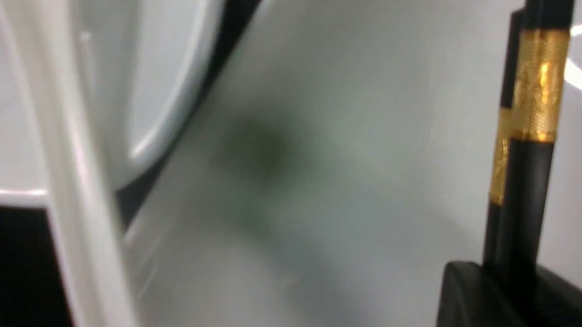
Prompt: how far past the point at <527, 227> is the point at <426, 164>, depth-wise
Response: 3.6 cm

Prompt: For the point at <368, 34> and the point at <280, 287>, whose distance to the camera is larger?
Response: the point at <280, 287>

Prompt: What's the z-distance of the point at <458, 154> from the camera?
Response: 12.4 cm

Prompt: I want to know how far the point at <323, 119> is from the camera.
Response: 12.4 cm

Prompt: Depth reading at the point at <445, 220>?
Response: 12.9 cm

